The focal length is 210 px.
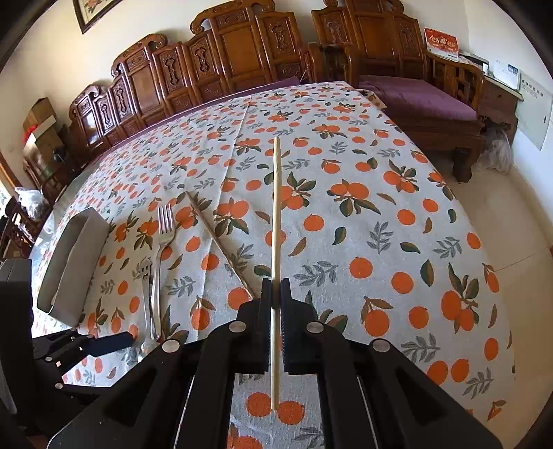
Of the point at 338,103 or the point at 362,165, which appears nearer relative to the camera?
the point at 362,165

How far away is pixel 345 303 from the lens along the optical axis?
159 mm

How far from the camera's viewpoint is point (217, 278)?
199 millimetres

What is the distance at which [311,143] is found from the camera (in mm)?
307

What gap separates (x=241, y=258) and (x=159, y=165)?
0.333m

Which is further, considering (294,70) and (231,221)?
(294,70)

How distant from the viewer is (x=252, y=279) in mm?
190

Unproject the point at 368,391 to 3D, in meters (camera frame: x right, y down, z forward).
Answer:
(0.032, 0.055, 0.053)

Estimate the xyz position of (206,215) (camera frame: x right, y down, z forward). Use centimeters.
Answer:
(-8.7, -2.2, 25.7)

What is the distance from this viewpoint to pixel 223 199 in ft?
0.877

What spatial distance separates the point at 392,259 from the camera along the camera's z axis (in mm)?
170

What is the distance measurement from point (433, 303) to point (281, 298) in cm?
13.7

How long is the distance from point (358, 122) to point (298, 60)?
0.974 m

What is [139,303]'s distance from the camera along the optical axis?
0.649ft

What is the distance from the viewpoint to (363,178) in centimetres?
23.8

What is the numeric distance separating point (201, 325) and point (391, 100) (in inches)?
33.83

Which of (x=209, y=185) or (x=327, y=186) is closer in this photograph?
(x=327, y=186)
